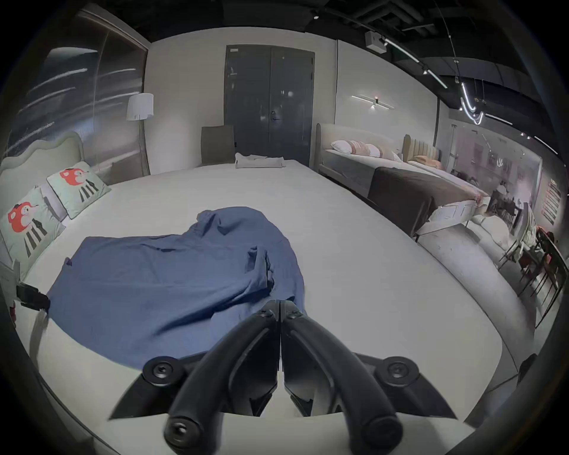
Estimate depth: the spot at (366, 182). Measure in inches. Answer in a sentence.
The camera is separated from the spot at (366, 182) by 64.8 inches.
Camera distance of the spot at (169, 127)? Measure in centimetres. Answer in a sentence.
Relative to the camera, the spot at (169, 127) sits at a depth of 188.8 centimetres.
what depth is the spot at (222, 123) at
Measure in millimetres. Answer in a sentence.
The depth of the spot at (222, 123) is 2146 millimetres.
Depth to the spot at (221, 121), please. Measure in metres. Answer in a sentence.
The depth of the spot at (221, 121) is 2.121 metres.
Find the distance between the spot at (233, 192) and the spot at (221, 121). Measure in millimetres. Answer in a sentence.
The straight-line distance between the spot at (233, 192) and the spot at (221, 121) is 2278 millimetres.
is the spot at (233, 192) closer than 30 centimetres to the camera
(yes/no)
no
